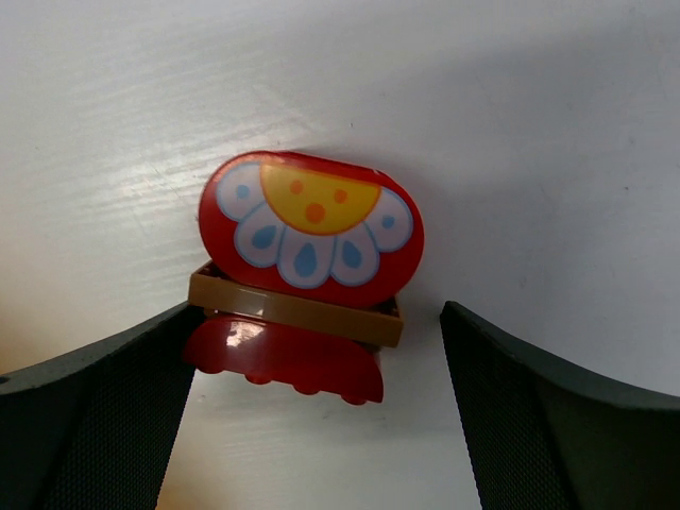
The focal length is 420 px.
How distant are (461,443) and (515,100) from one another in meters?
0.129

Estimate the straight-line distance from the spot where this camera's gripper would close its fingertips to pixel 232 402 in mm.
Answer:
57

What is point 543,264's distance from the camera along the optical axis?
0.473 feet

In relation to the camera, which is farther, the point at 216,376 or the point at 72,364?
the point at 216,376

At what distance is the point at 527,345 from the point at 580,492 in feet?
0.130

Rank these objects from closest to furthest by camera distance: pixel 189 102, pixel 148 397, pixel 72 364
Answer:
pixel 72 364
pixel 148 397
pixel 189 102

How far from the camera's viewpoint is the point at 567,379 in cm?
8.0

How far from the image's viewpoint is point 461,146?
13.6cm

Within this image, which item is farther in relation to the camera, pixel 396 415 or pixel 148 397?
pixel 396 415

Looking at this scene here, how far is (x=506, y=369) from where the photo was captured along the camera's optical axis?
0.095 m

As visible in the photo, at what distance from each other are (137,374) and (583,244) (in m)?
0.143

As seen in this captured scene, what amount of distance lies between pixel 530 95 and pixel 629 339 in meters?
0.095

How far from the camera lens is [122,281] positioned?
0.155 m

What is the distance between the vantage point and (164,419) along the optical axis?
4.60 inches

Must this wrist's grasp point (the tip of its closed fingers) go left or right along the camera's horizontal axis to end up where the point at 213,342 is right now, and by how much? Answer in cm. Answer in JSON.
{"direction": "left", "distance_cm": 3.1}

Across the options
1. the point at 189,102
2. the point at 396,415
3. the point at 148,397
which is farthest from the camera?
the point at 396,415

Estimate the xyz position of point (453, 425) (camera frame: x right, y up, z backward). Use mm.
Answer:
(45, -66, -163)

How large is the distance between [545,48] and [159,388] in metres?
0.152

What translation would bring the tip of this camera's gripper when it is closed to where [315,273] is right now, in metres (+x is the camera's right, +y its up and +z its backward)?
(-0.001, 0.013, 0.032)

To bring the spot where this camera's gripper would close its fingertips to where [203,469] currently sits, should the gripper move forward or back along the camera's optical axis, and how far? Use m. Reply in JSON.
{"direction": "forward", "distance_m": 0.026}

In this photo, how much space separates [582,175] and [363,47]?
0.083m

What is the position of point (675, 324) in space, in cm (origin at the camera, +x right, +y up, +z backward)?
(12.0, -2.4, -14.7)

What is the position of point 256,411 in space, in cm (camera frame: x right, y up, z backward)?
(-3.3, -6.2, -16.6)

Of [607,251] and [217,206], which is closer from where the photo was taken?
[217,206]

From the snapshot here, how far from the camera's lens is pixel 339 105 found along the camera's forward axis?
13.5 cm

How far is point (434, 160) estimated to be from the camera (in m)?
0.137

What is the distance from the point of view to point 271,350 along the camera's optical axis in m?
0.122
